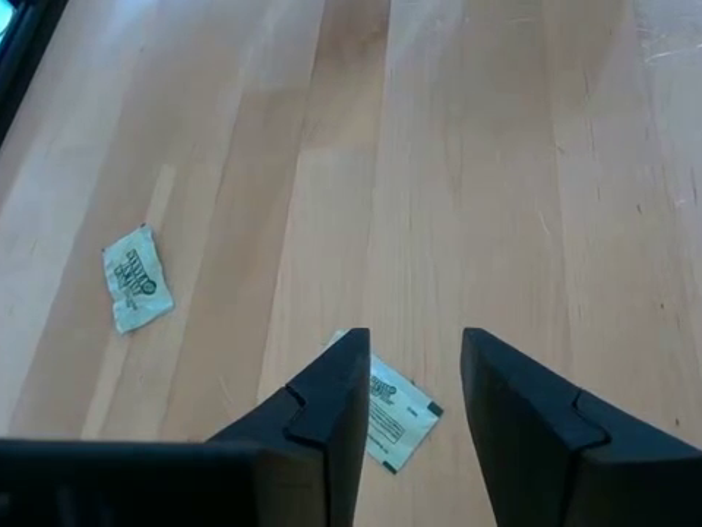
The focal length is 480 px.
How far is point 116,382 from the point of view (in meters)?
0.25

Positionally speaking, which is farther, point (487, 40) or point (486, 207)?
point (487, 40)

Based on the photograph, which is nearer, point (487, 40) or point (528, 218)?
point (528, 218)

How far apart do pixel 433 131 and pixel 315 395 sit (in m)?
0.22

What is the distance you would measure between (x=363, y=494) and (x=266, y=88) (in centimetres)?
24.6

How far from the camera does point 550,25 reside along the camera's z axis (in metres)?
0.27

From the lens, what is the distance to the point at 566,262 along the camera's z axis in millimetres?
215

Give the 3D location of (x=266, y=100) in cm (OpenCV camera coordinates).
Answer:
(-5.4, -10.5, 30.5)

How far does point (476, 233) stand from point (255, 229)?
0.12 m

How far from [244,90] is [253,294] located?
0.483 ft

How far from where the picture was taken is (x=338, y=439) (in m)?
0.07

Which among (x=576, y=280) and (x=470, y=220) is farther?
(x=470, y=220)

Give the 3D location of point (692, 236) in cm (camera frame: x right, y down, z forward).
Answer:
(15.1, -1.2, 20.5)

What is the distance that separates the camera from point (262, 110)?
0.992ft

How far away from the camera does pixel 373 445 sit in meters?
0.20

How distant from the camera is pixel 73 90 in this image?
14.17 inches

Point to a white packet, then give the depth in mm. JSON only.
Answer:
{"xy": [395, 413], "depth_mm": 206}

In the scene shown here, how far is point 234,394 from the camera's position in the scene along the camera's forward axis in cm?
22.9
